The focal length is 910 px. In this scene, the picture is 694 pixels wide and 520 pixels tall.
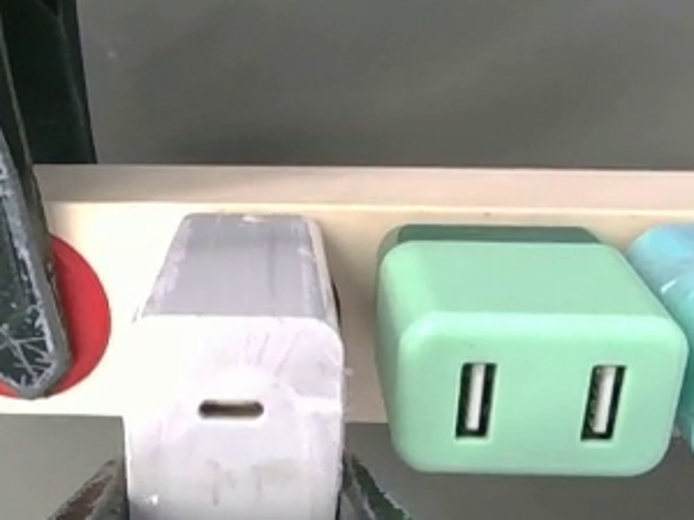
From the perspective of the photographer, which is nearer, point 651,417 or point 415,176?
point 651,417

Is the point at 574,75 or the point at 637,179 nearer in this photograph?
the point at 637,179

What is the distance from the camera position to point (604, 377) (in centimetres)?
13.0

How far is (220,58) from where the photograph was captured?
0.829 ft

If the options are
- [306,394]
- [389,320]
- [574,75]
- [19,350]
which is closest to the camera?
[306,394]

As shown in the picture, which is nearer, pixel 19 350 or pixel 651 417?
pixel 651 417

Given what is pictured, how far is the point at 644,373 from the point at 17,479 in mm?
182

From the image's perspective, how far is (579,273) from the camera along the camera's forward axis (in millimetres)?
138

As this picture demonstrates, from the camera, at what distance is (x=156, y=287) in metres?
0.13

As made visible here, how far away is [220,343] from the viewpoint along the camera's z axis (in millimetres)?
114

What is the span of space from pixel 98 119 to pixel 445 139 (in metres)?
0.10

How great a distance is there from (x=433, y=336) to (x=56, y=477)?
15.7 centimetres

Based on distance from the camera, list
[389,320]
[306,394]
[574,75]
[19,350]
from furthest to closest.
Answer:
[574,75] → [19,350] → [389,320] → [306,394]

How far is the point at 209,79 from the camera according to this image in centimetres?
25.2

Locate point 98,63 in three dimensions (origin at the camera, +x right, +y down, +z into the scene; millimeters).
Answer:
(-71, -56, 258)

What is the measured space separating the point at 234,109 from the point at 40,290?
0.352 ft

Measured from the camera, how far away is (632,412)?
0.425 ft

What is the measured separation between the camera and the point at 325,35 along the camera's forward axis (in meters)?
0.25

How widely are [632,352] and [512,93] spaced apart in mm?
123

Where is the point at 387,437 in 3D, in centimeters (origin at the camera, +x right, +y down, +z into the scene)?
(1.0, 4.5, 22.9)

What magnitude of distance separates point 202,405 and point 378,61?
0.15m

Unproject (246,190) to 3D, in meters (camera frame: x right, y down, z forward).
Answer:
(-0.019, -0.013, 0.171)

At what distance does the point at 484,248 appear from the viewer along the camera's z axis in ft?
0.47
